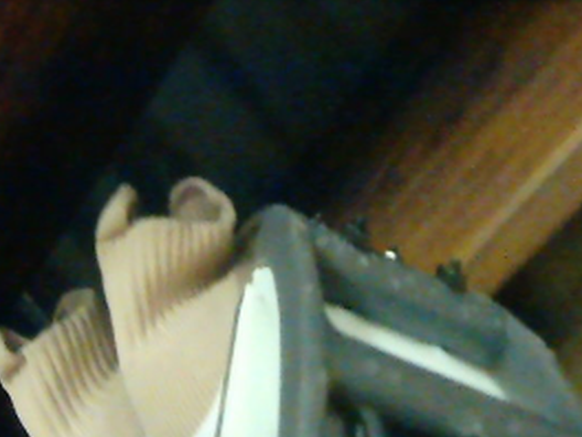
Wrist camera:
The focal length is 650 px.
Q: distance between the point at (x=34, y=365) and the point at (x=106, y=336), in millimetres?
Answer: Roughly 25 mm.
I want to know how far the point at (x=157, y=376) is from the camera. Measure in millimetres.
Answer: 182 mm.
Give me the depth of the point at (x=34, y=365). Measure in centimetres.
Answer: Roughly 20.7 cm.
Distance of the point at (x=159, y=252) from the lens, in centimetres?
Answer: Maybe 18.5 cm.
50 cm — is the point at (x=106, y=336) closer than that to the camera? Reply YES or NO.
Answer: YES.
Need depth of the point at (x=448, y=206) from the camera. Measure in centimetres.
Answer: I'd say 18.0 cm.
